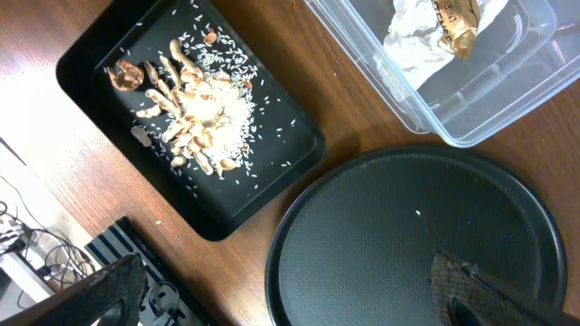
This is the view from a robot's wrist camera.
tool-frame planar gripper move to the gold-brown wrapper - 17.1 centimetres to the right; 7.9 centimetres up
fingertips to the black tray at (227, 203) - 29.6 centimetres
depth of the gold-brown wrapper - 28.3 centimetres
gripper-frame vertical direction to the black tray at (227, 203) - down
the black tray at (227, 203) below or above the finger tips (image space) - above
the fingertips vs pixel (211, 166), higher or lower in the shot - lower
